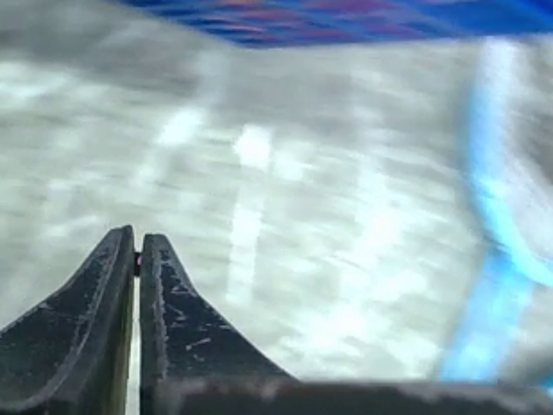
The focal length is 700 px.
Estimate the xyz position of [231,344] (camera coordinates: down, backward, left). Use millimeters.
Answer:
(17, -89, 6)

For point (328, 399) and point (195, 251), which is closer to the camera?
point (328, 399)

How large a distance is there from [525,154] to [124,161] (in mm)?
310

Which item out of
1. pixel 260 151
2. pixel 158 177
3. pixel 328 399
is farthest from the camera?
pixel 260 151

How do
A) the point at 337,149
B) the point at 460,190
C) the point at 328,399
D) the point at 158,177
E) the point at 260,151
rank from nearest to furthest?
the point at 328,399
the point at 158,177
the point at 260,151
the point at 337,149
the point at 460,190

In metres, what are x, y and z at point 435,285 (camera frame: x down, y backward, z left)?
(0.050, -0.486, -0.102)

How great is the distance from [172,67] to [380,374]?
23.3cm

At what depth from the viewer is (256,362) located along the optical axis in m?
0.09

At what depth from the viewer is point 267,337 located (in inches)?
15.71

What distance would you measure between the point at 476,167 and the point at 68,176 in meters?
0.28

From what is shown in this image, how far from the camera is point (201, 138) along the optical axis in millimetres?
366

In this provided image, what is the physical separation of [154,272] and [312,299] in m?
0.31

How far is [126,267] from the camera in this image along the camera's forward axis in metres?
0.12

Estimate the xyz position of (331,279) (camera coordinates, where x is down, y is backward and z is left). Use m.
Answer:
(0.042, -0.428, -0.031)

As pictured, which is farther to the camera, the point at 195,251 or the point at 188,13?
the point at 195,251

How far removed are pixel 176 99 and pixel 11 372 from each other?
29.2 centimetres

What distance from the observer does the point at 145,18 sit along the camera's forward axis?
1.120ft

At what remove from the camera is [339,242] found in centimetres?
43.0

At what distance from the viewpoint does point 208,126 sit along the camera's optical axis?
368mm

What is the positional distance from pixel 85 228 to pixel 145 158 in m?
0.05

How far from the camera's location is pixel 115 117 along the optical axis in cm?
33.3

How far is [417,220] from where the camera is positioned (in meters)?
0.47
